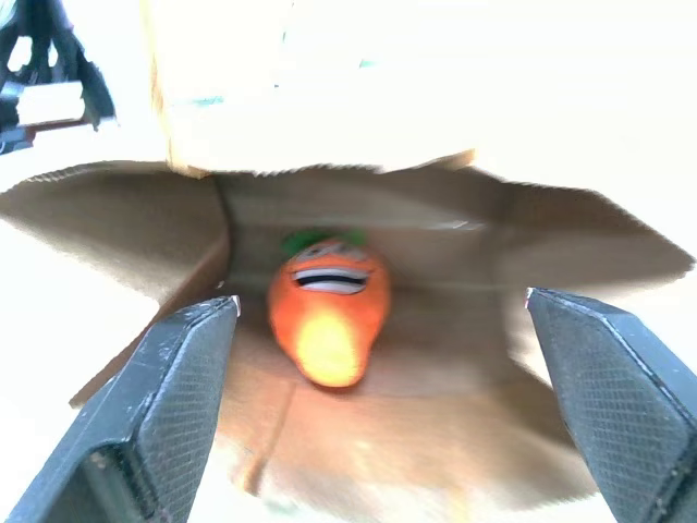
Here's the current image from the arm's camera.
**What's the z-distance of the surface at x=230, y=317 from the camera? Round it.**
10 cm

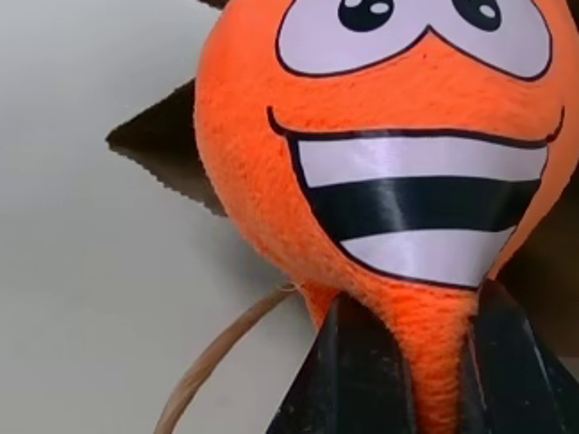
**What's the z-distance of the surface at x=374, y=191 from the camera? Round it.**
9 cm

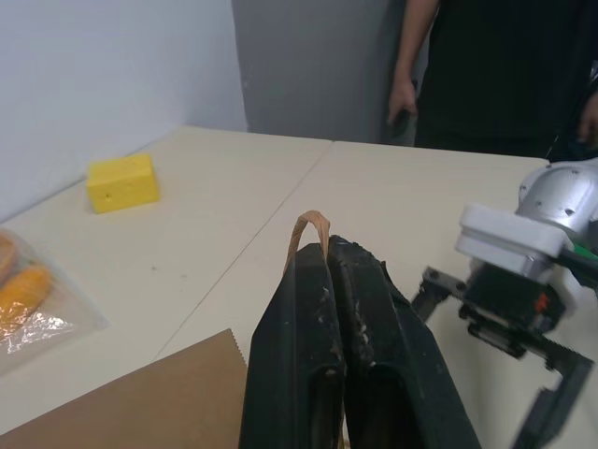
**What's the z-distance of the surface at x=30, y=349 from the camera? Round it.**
36 cm

